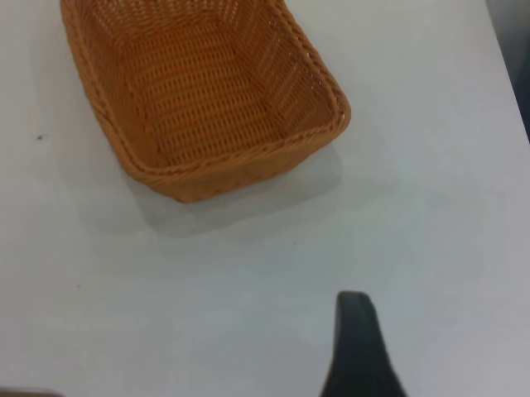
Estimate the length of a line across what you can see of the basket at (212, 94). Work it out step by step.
Physical size: about 19.5 cm
Edges: (94, 112), (308, 41)
Size in pixels = sqrt((308 - 94)^2 + (112 - 41)^2) = 225 px
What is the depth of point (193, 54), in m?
0.550
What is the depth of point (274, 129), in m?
0.510
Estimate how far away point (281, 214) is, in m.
0.480
